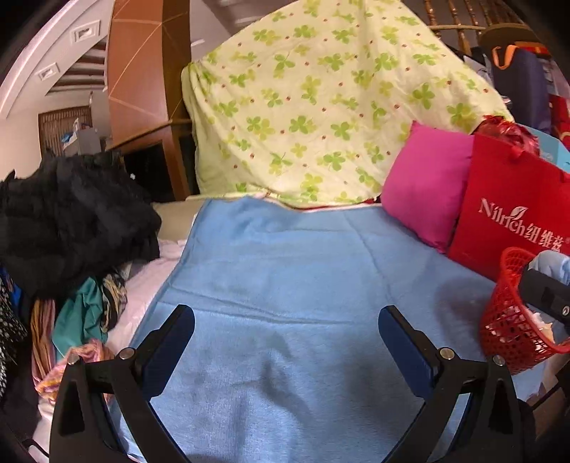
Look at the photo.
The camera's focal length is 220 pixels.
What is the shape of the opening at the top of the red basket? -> Round
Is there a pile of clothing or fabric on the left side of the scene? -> Yes, fabric items are piled on the left side.
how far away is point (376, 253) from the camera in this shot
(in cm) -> 51.5 centimeters
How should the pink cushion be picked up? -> Grip it gently by a corner or edge.
